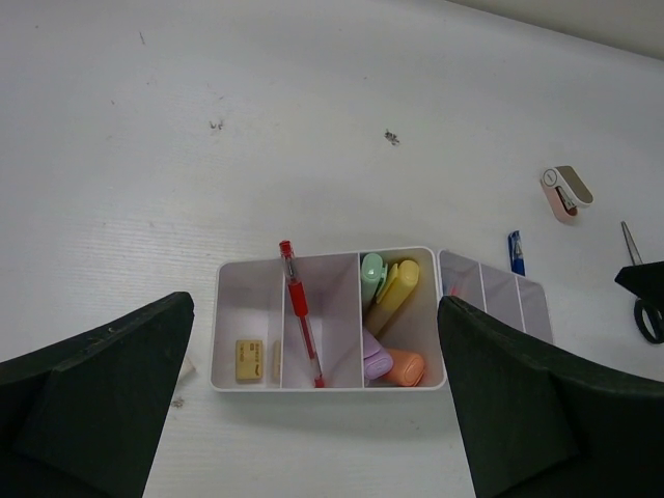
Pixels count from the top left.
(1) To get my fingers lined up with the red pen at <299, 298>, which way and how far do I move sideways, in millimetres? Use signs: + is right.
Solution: -16
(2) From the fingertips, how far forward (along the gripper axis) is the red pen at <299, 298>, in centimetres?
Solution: 8.2
